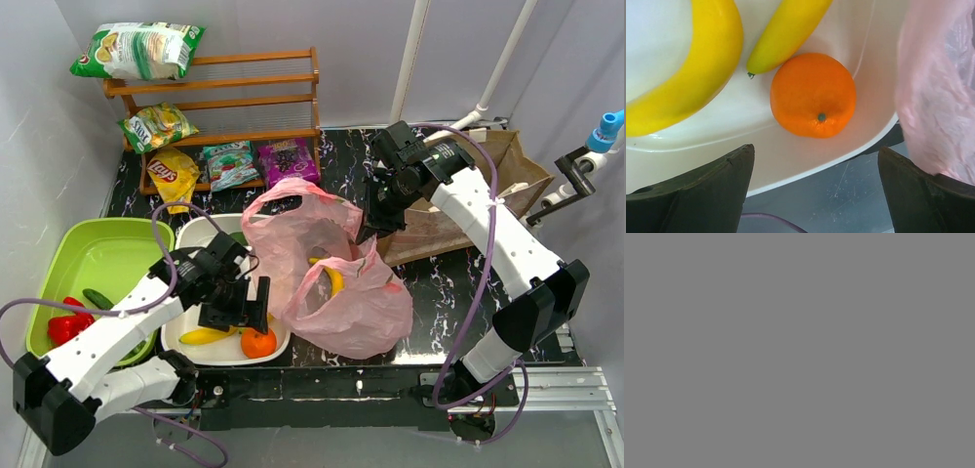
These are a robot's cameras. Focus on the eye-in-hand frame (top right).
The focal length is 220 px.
Can you tell how far the slimmer banana @ <787, 30> is from the camera?
(A) 161 mm
(B) 458 mm
(C) 271 mm
=> (A)
What is the lateral distance, with direction, from the gripper tips to the slimmer banana @ <787, 30>?
(A) right: 20 mm
(B) left: 20 mm
=> (B)
Is the closest approach of the TCP's axis to the larger banana @ <683, 71> within 40 mm?
(A) No
(B) Yes
=> (A)
How far ahead of your fingertips is the larger banana @ <683, 71>, counting only the way the gripper faces?
(A) 52 mm
(B) 90 mm
=> (A)
